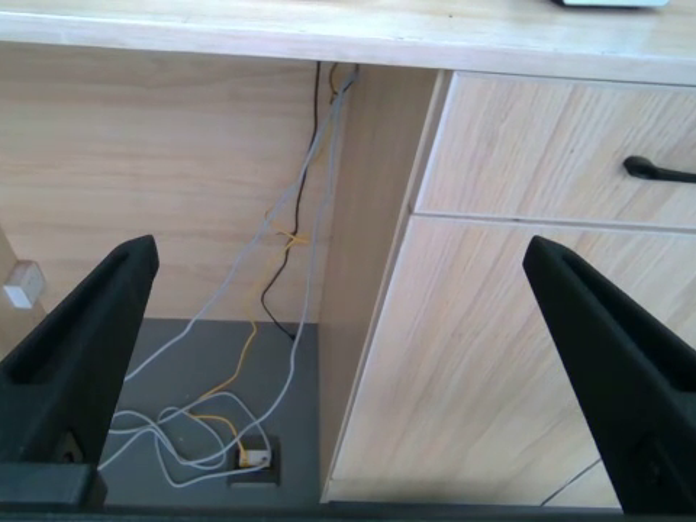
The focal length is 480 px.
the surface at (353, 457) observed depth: 842 mm
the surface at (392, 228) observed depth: 492 mm
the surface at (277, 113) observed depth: 926 mm
